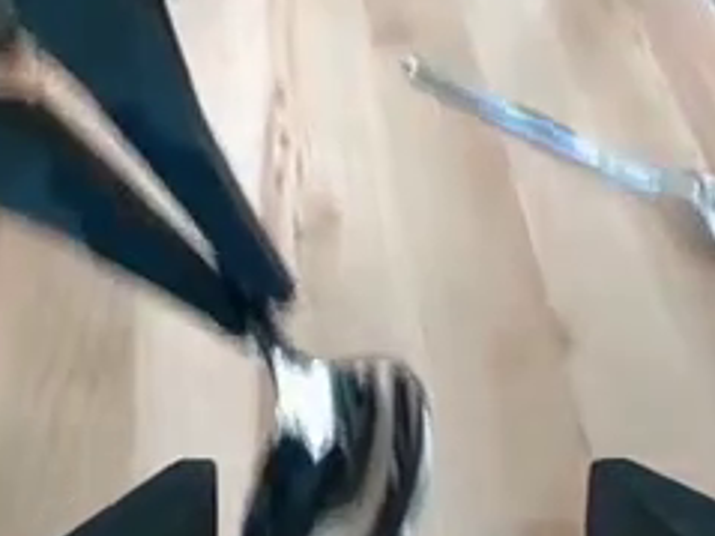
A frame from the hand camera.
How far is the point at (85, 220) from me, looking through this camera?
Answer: 18.1 cm from the camera.
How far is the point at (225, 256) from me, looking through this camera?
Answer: 18.8 cm from the camera.
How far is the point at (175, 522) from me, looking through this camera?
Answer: 8.5 cm from the camera.
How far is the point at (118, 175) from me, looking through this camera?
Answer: 18.8 cm from the camera.
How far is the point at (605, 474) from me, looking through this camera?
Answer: 10.5 cm from the camera.
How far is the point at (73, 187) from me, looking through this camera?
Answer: 17.8 cm from the camera.
